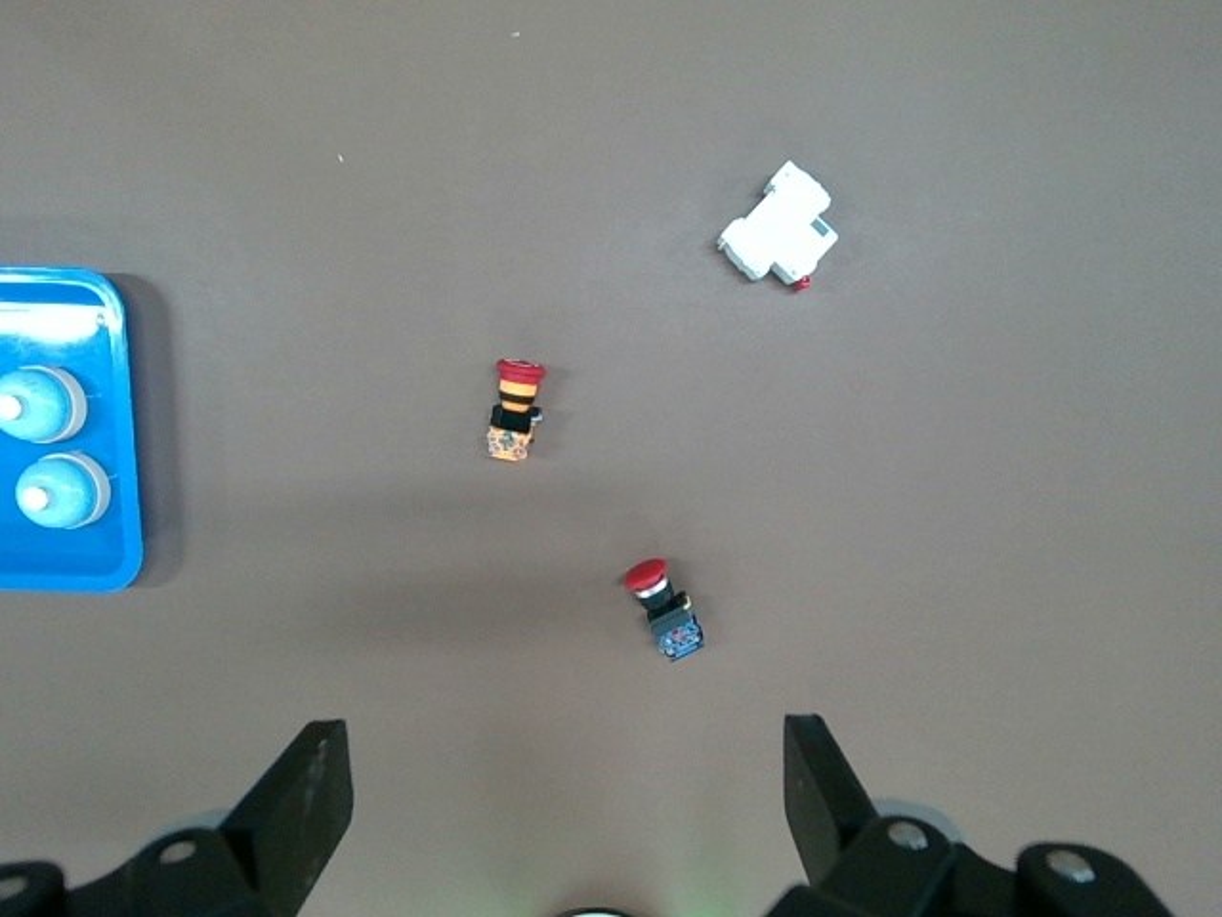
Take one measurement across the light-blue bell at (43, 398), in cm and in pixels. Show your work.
Actual size ≈ 6.0 cm
Opposite edges: (43, 367), (43, 442)
Apparent size = 442 − 367 = 75 px
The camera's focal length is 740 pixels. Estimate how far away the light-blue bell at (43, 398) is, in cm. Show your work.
Distance = focal length × actual size ÷ apparent size = 740 × 6.0 ÷ 75 = 59.2 cm
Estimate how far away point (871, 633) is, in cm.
62.1
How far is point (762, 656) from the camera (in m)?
0.63
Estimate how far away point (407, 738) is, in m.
0.65
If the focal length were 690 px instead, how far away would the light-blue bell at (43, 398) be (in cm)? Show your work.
Distance = focal length × actual size ÷ apparent size = 690 × 6.0 ÷ 75 = 55.2 cm
